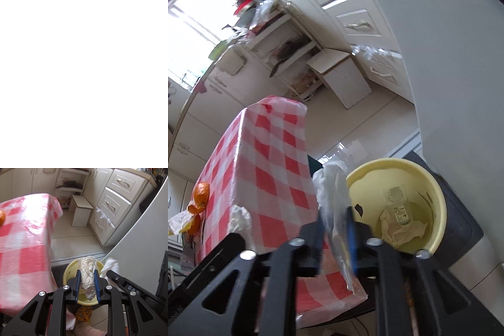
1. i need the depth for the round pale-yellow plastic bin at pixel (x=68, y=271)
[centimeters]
From the viewpoint of this photo, the round pale-yellow plastic bin at pixel (x=68, y=271) is 32.3 centimetres away.
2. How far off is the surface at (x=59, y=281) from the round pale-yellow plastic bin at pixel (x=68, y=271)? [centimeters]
Straight-line distance, the round pale-yellow plastic bin at pixel (x=68, y=271) to the surface at (x=59, y=281): 24.8 centimetres.
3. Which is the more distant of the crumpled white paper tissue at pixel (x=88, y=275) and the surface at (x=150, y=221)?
Seen from the camera, of the crumpled white paper tissue at pixel (x=88, y=275) and the surface at (x=150, y=221) the further one is the surface at (x=150, y=221).
